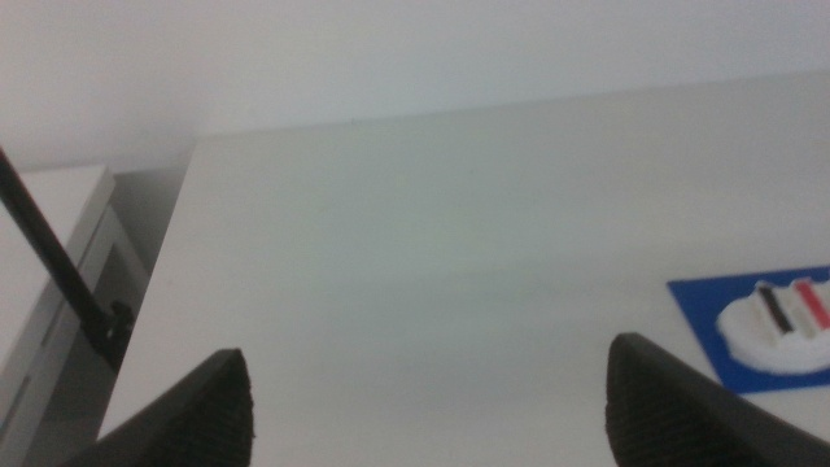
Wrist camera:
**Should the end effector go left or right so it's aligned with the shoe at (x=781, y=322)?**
Right, that's it.

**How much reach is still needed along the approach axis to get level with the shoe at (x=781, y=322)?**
21.5 cm from the fingertips.

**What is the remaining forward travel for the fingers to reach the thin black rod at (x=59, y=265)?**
That'd be 31.9 cm.

